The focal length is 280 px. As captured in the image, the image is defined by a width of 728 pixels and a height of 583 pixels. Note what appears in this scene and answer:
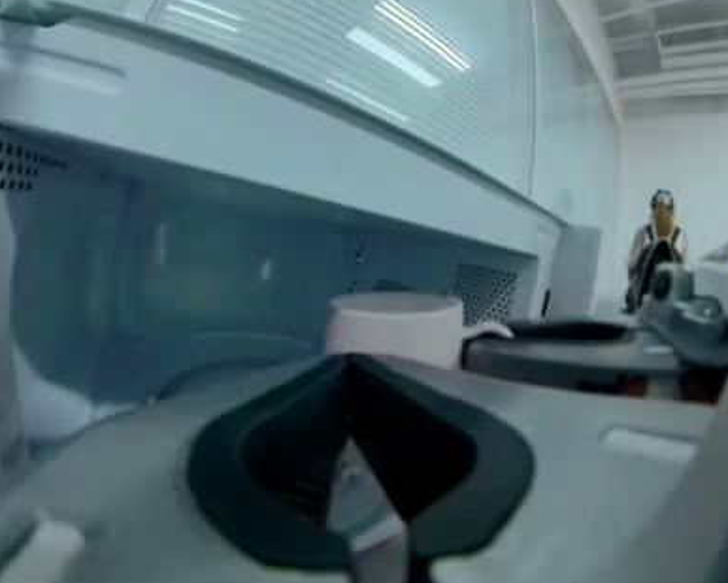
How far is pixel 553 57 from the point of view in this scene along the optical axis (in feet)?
3.295

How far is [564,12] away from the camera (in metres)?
1.061

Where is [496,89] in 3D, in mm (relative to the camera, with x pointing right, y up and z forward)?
(461, 628, 742)

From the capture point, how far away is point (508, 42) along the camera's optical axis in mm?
748

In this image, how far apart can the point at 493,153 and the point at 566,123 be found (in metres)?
0.877

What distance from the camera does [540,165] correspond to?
3.308ft

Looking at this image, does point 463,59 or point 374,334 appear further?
point 463,59

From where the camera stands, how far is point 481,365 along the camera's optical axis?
14.4 cm

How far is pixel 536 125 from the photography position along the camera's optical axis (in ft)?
3.093

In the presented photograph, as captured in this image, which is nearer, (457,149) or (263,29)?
(263,29)

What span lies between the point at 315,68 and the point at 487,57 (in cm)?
69.2

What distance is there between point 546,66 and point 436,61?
89.5cm

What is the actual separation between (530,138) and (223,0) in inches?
43.82

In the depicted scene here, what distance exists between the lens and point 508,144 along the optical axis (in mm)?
828

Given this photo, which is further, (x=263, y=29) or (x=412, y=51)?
(x=412, y=51)

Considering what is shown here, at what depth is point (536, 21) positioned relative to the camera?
0.857 metres

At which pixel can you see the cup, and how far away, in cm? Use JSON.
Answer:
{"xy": [393, 325], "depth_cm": 13.8}

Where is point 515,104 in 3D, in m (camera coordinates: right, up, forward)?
(0.573, 0.633, 0.826)
